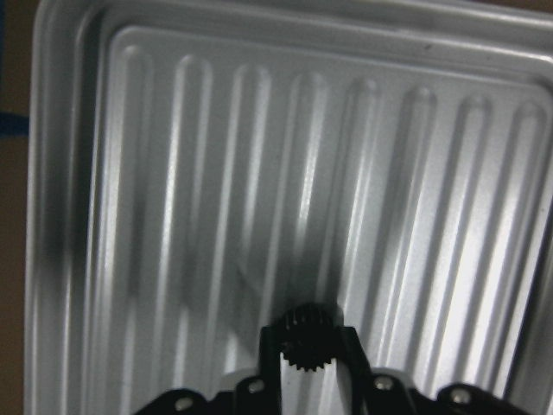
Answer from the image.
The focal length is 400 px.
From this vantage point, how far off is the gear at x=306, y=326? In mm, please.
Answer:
Roughly 146 mm from the viewpoint.
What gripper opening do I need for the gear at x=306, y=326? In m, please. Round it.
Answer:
It's about 0.02 m across.
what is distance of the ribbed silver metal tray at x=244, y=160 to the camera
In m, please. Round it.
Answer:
Close to 0.15 m.
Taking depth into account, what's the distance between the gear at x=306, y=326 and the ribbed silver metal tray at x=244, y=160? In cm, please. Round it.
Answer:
My estimate is 6 cm.
